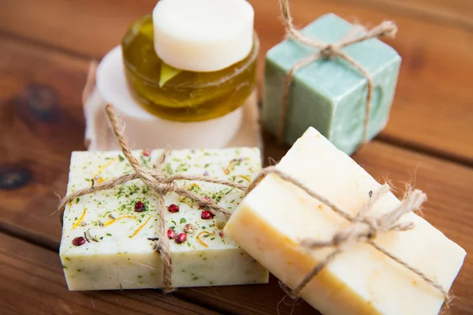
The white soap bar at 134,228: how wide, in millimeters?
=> About 73 millimeters
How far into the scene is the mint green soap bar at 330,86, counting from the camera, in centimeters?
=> About 40.1 centimeters
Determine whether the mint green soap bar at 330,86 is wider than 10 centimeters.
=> No
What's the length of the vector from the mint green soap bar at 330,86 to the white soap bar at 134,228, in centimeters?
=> About 11.2 centimeters
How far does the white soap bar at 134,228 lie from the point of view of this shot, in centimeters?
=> About 36.3 centimeters
